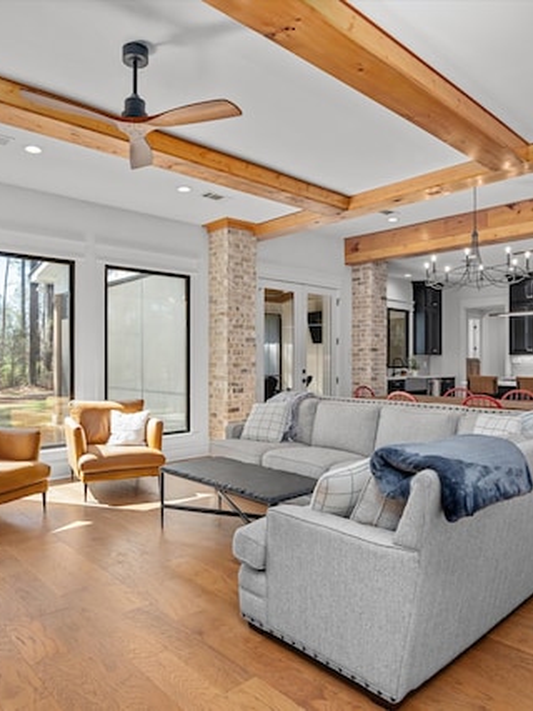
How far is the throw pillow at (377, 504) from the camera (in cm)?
210.2
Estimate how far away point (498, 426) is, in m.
3.60
